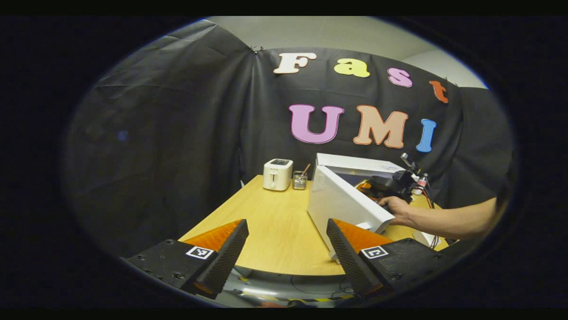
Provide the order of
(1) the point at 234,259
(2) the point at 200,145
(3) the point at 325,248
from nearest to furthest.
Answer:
(1) the point at 234,259, (3) the point at 325,248, (2) the point at 200,145

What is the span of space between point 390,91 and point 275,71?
77.8 cm

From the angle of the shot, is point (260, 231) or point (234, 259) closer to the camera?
point (234, 259)

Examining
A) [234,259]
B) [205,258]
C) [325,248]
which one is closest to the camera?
[205,258]

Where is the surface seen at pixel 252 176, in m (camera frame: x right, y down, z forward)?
(-0.219, 0.128, 1.017)

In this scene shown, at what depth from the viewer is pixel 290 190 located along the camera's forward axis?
2.680ft

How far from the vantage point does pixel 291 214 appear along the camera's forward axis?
0.575m

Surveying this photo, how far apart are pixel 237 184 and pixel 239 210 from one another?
0.447m

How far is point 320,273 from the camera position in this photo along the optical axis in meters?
0.270

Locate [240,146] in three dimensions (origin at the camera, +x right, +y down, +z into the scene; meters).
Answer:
(-0.289, -0.101, 0.967)

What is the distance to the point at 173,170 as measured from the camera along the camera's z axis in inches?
20.50

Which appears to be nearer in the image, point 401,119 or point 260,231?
point 260,231

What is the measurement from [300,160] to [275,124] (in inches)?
11.64

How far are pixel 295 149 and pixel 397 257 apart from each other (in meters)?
0.894

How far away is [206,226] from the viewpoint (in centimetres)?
44.0

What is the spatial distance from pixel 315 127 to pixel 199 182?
0.735 meters

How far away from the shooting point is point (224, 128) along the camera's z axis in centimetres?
78.7

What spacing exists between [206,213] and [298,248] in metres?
0.592

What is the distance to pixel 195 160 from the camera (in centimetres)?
63.9

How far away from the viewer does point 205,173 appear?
0.710 metres

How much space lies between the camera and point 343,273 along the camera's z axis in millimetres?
258

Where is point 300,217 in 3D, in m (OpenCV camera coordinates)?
(0.062, 0.256, 0.553)
